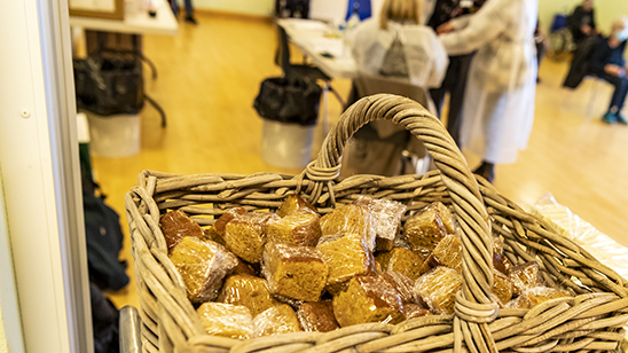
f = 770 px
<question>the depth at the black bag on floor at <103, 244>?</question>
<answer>Estimated at 239 cm.</answer>
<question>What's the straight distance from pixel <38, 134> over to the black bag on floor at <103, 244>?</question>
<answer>Just about 127 cm.</answer>
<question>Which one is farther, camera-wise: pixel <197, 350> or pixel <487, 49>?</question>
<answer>Looks like pixel <487, 49>.</answer>
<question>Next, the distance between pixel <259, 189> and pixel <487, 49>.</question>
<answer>Estimated: 216 cm.</answer>
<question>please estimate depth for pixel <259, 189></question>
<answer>I'd say 133 cm.</answer>
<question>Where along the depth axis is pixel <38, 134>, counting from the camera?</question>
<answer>The depth is 117 cm.</answer>
